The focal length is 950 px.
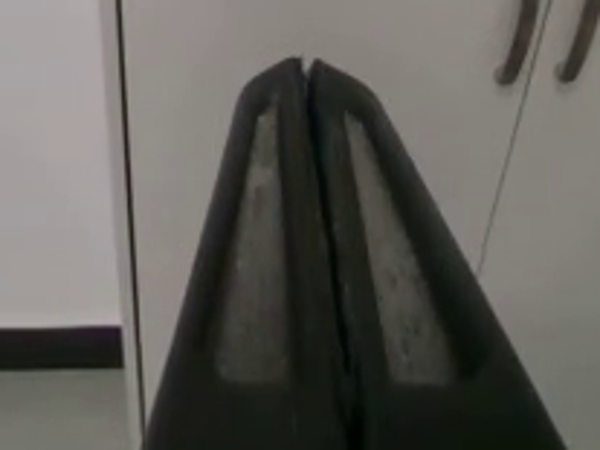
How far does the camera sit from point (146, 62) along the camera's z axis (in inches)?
19.59

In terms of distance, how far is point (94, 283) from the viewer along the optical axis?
1019mm

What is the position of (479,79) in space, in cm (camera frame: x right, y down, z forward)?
(10.3, -8.4, 55.0)

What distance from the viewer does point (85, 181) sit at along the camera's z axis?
917 millimetres

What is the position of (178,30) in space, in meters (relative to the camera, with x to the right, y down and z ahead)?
(-0.064, -0.102, 0.487)

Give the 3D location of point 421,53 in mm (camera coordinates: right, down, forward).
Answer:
(67, -96, 528)

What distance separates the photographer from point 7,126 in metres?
0.858

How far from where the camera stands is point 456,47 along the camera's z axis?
52.9 centimetres

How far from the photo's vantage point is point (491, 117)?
572 millimetres

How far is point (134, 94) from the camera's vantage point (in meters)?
0.510

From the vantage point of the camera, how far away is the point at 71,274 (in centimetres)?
101.0

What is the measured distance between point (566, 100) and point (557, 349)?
0.805 ft

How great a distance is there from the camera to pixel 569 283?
2.269 ft
